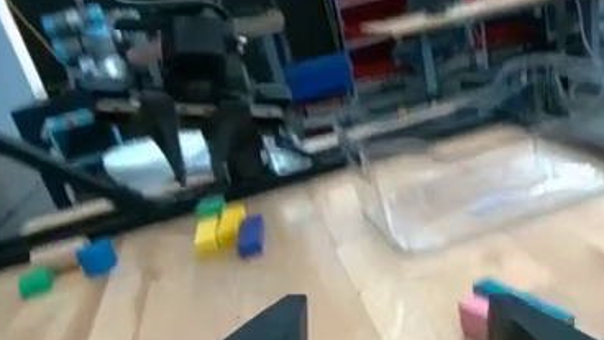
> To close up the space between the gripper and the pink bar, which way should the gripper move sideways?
right
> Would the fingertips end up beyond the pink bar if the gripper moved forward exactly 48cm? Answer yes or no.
yes
